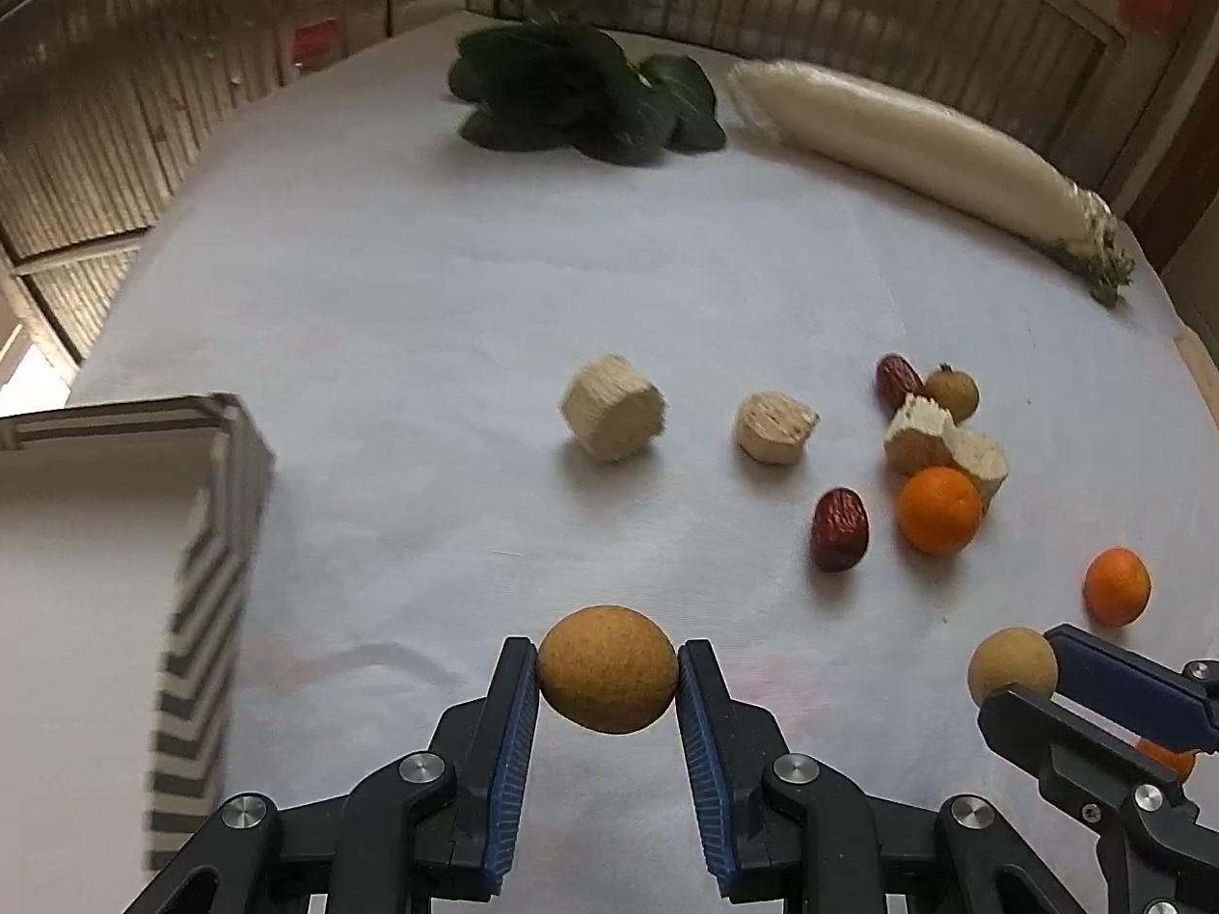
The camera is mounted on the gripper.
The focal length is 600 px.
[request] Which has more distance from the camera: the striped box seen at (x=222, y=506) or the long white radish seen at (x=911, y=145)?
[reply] the long white radish
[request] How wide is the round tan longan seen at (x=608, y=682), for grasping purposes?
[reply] 2.7 cm
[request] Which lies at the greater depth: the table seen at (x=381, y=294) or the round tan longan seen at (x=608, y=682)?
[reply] the table
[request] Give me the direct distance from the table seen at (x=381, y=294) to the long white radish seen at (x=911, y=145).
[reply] 33.3 cm
